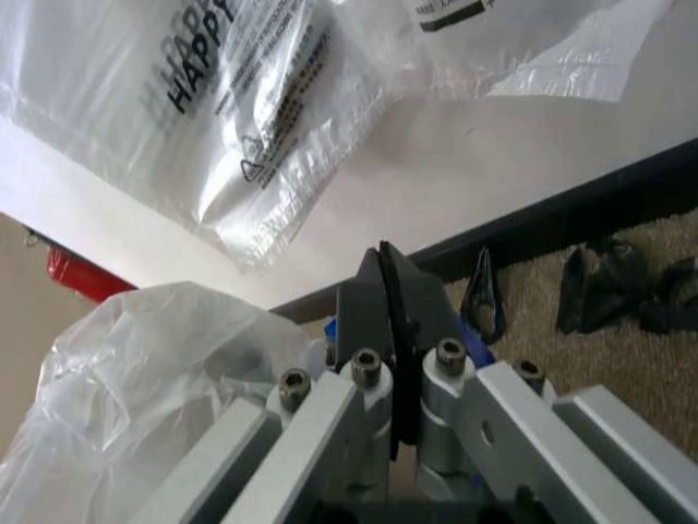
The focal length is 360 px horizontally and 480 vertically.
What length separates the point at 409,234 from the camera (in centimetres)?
38.2

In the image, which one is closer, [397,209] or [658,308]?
[658,308]

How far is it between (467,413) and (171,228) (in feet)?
1.77

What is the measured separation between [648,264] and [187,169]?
35.5 cm

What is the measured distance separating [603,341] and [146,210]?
55.6 cm

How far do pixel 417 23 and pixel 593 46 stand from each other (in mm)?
71

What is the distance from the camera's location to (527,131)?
0.25m

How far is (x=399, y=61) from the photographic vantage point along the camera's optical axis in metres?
0.18

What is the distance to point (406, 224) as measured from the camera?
37.0cm

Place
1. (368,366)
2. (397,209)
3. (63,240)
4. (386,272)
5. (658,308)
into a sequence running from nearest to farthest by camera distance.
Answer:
(368,366) < (386,272) < (658,308) < (397,209) < (63,240)

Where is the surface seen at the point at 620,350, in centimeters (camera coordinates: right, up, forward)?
(20.6, -4.8, 26.3)

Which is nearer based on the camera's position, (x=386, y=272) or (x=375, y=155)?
(x=386, y=272)

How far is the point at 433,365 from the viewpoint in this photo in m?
0.10

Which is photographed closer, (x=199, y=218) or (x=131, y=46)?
(x=131, y=46)

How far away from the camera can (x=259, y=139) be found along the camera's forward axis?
0.840 feet

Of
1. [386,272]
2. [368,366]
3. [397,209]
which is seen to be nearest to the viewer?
[368,366]

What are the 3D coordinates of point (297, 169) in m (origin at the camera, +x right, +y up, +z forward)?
(-0.038, 0.055, 0.270)

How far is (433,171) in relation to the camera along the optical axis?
1.003ft

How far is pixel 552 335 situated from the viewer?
30.6 centimetres

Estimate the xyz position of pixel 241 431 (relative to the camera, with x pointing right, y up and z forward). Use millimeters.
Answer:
(-22, -26, 72)

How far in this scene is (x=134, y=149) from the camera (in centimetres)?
25.4

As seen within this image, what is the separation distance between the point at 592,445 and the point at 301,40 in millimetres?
205

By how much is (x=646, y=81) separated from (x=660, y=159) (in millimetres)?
55
